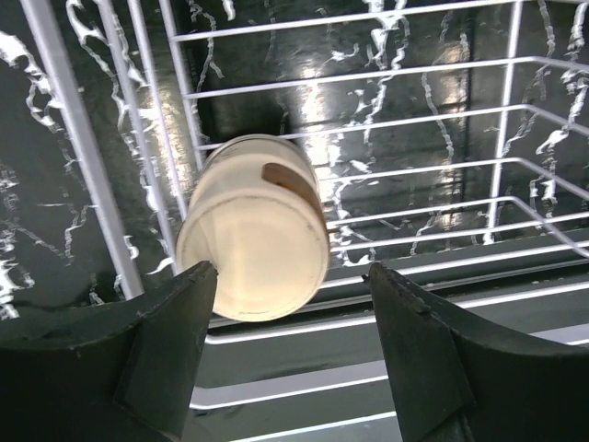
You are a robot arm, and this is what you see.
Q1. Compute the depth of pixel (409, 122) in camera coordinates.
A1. Around 0.237 metres.

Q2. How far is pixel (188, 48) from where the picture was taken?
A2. Around 0.207 metres.

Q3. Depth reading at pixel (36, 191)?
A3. Around 0.229 metres.

